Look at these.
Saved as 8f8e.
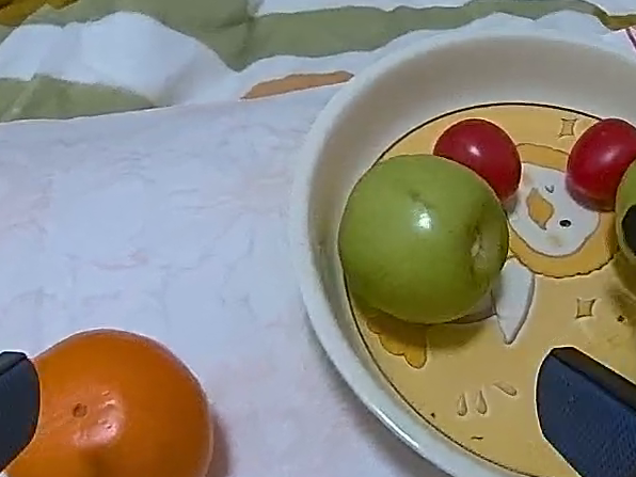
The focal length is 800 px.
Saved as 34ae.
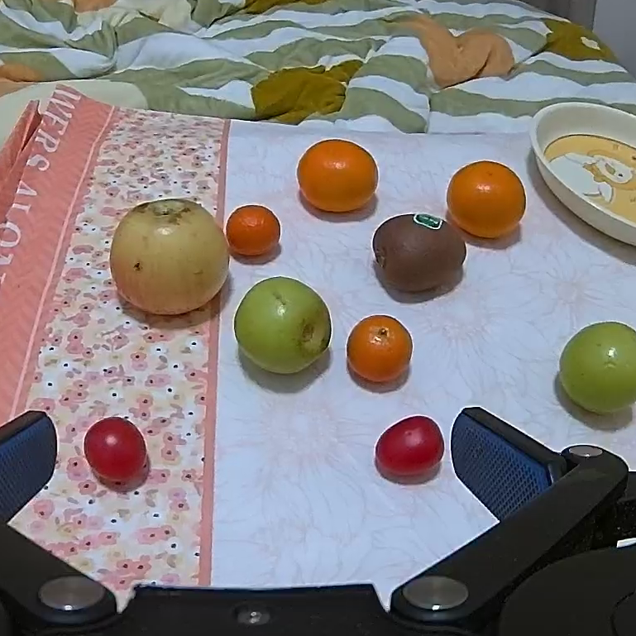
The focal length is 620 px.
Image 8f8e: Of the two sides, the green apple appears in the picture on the right.
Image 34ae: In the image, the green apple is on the right.
